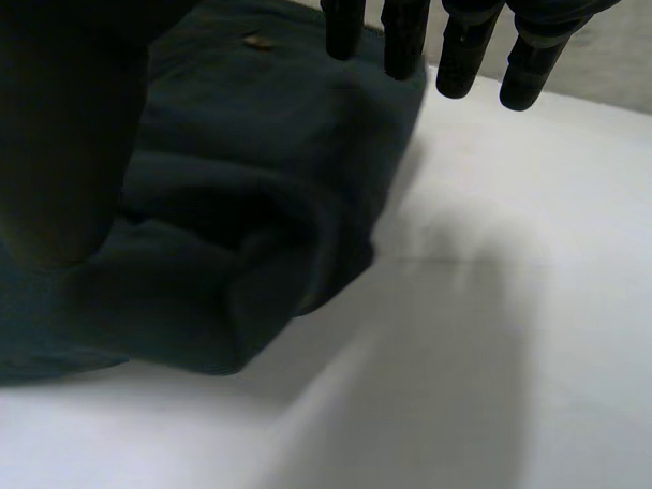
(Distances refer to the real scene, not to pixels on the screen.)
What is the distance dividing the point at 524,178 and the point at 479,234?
99 mm

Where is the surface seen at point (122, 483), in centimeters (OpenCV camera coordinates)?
(-5.3, 6.2, 10.9)

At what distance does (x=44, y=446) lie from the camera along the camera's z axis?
11.3cm

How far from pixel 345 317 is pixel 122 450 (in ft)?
0.275

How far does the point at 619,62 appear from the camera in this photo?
20.75 inches

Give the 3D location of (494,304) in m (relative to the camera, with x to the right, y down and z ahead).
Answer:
(0.071, 0.025, 0.178)

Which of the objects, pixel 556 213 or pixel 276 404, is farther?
pixel 556 213

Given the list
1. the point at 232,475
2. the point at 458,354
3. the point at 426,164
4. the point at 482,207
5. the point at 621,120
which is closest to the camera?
the point at 232,475

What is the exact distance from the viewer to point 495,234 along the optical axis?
22.6cm

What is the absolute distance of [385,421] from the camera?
127 mm

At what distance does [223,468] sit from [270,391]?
0.026m

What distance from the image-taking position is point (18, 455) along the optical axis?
0.111 m

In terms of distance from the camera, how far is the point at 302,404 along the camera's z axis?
130 millimetres

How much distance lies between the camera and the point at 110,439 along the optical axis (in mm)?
116

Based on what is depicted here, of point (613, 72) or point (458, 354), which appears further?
point (613, 72)

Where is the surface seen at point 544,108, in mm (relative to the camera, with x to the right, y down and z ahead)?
(250, -156, 482)

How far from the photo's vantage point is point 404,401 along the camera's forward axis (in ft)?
0.439

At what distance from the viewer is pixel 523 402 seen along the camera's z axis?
138 mm

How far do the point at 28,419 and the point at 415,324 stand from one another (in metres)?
0.128

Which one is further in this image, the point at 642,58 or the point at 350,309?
the point at 642,58

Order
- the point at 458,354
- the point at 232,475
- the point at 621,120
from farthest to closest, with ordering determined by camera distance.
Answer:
the point at 621,120
the point at 458,354
the point at 232,475

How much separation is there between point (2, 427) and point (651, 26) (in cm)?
68.3

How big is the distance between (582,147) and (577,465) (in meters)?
0.326
